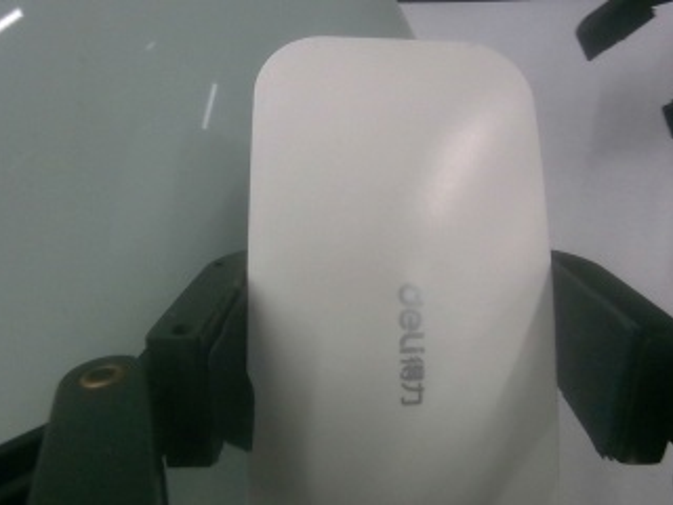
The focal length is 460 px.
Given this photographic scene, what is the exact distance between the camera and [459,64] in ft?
0.301

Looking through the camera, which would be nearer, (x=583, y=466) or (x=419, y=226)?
(x=419, y=226)

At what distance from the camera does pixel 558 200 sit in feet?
0.922

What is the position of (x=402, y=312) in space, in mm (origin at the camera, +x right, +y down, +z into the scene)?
(12, 11, 81)

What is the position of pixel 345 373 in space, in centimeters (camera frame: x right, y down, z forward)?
(0.2, 2.1, 7.9)

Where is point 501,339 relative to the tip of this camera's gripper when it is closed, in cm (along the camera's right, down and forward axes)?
(1.6, 0.8, -3.1)

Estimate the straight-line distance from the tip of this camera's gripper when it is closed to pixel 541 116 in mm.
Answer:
284

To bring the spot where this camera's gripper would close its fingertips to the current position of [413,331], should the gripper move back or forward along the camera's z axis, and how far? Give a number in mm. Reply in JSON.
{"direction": "back", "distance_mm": 33}

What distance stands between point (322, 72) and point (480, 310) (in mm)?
55

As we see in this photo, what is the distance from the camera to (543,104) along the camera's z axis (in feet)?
1.123

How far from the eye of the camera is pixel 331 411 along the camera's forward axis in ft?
0.257

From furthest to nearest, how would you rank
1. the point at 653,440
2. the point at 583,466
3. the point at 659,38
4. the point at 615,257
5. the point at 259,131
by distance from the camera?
the point at 659,38 → the point at 615,257 → the point at 583,466 → the point at 259,131 → the point at 653,440

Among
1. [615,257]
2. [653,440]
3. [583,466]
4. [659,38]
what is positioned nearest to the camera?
[653,440]

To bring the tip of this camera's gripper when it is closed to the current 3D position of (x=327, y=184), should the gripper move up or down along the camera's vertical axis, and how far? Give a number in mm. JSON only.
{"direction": "up", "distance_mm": 20}

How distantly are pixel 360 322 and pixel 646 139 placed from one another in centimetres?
30.4

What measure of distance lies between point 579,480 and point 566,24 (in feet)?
1.256

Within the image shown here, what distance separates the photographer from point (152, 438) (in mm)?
54

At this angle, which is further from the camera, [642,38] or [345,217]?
[642,38]

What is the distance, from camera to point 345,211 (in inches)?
3.35

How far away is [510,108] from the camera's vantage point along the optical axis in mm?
91

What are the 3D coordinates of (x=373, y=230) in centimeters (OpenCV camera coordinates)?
(0.7, -0.4, 8.4)

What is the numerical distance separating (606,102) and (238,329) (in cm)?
34.7

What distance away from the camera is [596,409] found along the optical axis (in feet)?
0.240

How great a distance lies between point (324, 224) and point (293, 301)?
0.015m

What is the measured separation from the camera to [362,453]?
0.078 m

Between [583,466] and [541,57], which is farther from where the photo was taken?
[541,57]
